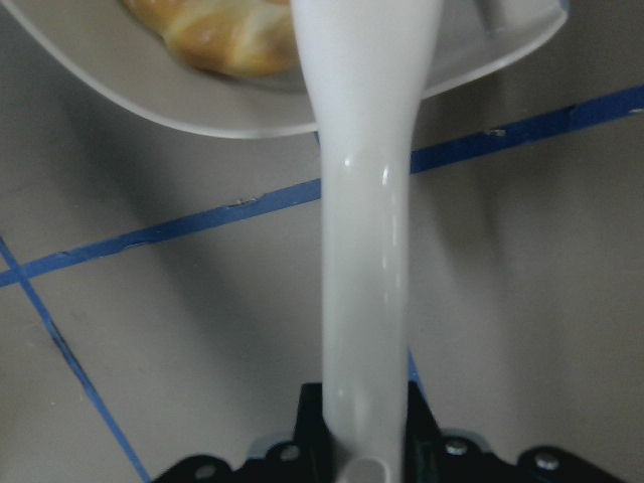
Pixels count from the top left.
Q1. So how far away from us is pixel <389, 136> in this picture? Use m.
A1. 0.118 m.

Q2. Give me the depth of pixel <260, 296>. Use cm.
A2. 26.2 cm.

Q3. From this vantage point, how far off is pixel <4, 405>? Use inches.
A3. 15.2 in.

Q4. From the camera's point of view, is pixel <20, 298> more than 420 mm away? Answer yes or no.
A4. No.

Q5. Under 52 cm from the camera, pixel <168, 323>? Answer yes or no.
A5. Yes.

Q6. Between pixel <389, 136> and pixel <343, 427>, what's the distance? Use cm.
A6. 7.6 cm.

